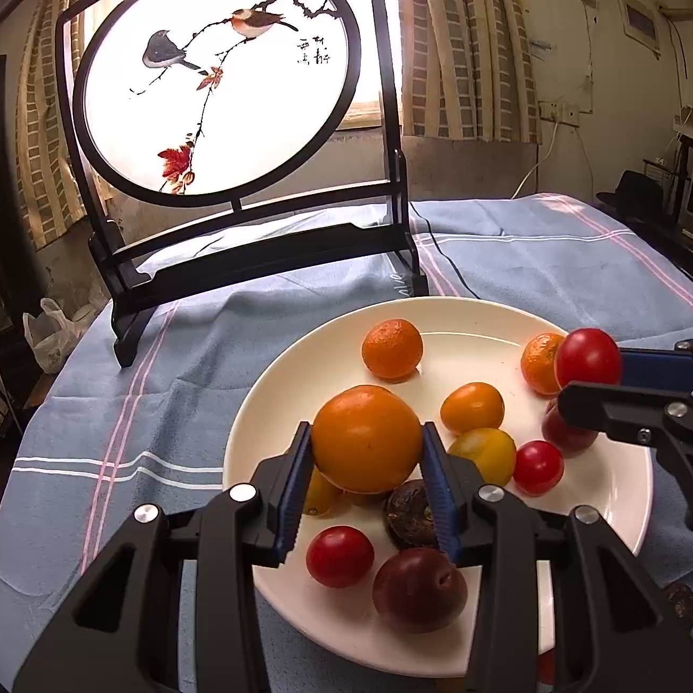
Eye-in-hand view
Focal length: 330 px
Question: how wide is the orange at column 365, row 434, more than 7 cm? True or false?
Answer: False.

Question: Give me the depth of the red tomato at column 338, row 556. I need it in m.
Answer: About 0.124 m.

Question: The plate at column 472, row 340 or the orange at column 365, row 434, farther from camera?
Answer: The plate.

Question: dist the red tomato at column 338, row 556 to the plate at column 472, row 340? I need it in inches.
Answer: About 7.4 in.

